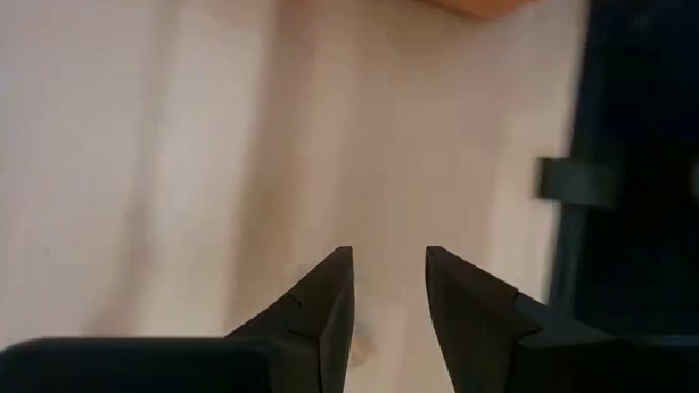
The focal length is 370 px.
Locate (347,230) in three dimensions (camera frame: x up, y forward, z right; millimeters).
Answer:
(-18, 197, -1)

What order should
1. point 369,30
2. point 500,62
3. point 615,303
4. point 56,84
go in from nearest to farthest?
1. point 56,84
2. point 369,30
3. point 500,62
4. point 615,303

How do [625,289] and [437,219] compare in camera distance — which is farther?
[625,289]

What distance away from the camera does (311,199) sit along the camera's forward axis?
0.191 meters

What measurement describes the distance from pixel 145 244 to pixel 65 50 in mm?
91

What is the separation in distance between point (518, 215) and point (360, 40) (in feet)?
0.458

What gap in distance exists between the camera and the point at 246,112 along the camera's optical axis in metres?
0.182

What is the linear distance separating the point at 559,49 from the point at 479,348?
0.227 metres

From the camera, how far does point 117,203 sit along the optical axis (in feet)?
0.550

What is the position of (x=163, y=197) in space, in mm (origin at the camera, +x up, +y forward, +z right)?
(-1, 173, -87)

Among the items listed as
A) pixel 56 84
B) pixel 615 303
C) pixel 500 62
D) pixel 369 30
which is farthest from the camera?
pixel 615 303

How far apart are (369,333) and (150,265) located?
11.6 cm

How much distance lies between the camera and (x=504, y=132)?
0.725 feet

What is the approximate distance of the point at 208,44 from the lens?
0.176 meters

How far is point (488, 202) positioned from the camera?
8.65 inches

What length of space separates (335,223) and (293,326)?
0.440ft

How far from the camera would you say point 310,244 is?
192mm

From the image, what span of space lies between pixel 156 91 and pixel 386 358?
18.0 centimetres

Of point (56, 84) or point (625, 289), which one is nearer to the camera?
point (56, 84)

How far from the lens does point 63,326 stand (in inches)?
6.43

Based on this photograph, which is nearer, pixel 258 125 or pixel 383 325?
pixel 258 125

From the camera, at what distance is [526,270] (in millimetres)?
228

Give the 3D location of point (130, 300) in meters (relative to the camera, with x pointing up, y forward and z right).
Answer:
(-0.048, 0.170, -0.101)
